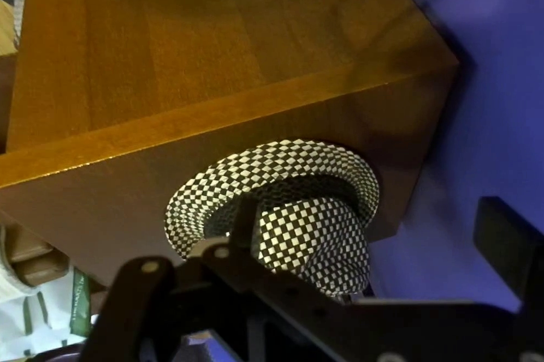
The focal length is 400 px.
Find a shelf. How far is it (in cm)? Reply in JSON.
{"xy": [213, 50], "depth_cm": 38.1}
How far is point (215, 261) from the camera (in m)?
0.111
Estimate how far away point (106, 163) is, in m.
0.321
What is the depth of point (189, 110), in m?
0.343
